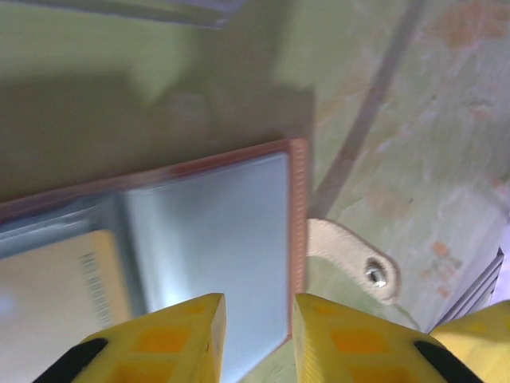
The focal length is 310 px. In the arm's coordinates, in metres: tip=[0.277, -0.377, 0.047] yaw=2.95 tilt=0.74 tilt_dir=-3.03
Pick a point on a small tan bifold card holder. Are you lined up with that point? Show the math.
Small tan bifold card holder: pixel (215, 223)
Where the gripper would land, going straight down: (221, 262)
Offset right in the picture ≈ -0.002 m
Offset up in the picture ≈ 0.015 m
Picture right, in the arm's axes = (cos(yaw), sin(yaw)) = (cos(2.95), sin(2.95)) = (-0.982, 0.190)
Picture up, in the arm's axes = (-sin(yaw), cos(yaw)) = (-0.190, -0.982)
Move = offset right · picture right + offset up · picture up = -0.002 · (-0.982, 0.190) + 0.015 · (-0.190, -0.982) = (-0.001, -0.015) m
Goal = tip + move = (0.277, -0.377) + (-0.001, -0.015) = (0.276, -0.392) m
Length of the move = √((-0.001)² + (-0.015)²) = 0.015 m
Lined up (within 0.02 m)? 0.015 < 0.02, so yes
